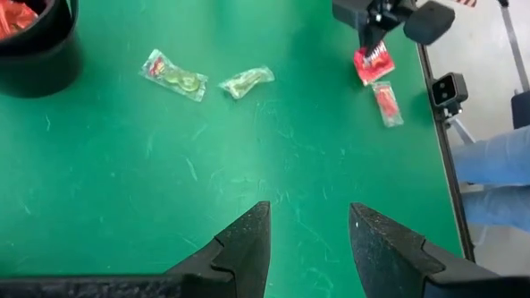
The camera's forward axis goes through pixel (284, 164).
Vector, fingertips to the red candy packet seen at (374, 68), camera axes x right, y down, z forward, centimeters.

(13.3, -17.1, 34.9)

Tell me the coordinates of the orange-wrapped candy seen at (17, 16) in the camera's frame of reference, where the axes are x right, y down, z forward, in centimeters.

(-26.8, -14.7, 28.8)

